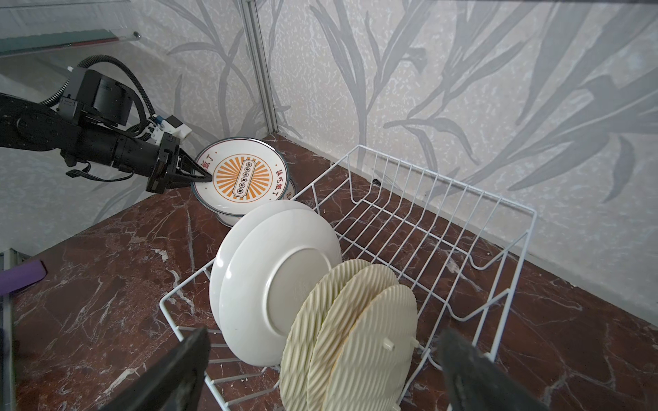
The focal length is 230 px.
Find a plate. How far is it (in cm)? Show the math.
Location: (247, 167)
Opposite edges: (195, 194), (280, 155)
Size in the image = sqrt((280 - 195)^2 + (194 - 155)^2) = 94 px
Real size: about 20.2 cm
Depth = focal length * real size / size in the image = 230 * 20.2 / 94 = 49.4 cm
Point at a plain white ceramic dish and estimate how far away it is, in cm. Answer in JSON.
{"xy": [289, 251], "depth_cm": 28.6}
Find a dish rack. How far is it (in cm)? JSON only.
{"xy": [410, 220], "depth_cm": 51.5}
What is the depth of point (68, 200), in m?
0.564
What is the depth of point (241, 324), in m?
0.260
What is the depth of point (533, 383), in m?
0.310
